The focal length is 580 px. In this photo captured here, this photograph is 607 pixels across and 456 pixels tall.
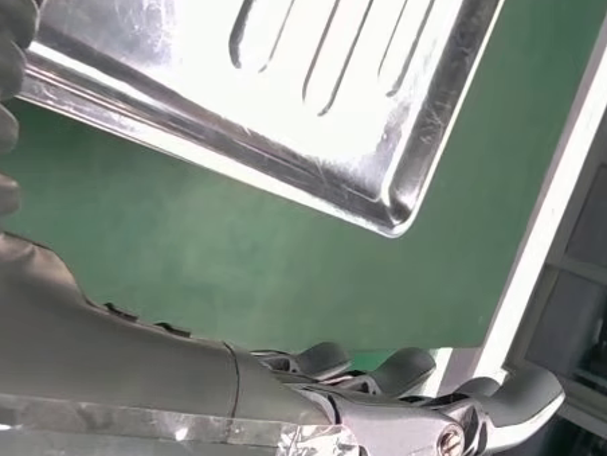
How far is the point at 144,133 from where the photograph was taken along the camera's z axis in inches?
8.04

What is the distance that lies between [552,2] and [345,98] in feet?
1.25

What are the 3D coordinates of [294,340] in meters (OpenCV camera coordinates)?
(-0.005, 0.085, 0.440)

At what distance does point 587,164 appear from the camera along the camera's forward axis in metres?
2.33

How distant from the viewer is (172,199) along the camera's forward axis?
33.0cm

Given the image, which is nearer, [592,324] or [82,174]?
[82,174]

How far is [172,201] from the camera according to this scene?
0.33 meters

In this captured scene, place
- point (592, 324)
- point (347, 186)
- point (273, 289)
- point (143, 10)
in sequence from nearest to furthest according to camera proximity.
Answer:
point (143, 10)
point (347, 186)
point (273, 289)
point (592, 324)

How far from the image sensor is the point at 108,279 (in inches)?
12.56

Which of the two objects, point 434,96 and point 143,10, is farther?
point 434,96

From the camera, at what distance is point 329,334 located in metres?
0.47

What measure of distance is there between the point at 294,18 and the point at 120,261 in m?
0.16

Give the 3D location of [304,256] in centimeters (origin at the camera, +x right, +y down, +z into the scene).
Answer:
(0.2, 2.0, 41.7)

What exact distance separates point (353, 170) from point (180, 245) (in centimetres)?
11.2

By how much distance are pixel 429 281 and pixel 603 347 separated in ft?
7.19

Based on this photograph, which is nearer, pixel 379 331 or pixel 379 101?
pixel 379 101

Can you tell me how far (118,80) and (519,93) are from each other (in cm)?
45.2

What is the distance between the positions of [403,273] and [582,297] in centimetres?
219.7

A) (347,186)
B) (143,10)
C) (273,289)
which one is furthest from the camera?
(273,289)

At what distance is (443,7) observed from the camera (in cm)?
30.7

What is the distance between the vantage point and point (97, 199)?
0.990 ft

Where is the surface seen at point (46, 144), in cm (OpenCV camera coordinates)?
(-11.0, -3.6, 27.8)

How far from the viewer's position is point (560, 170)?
2.21 meters
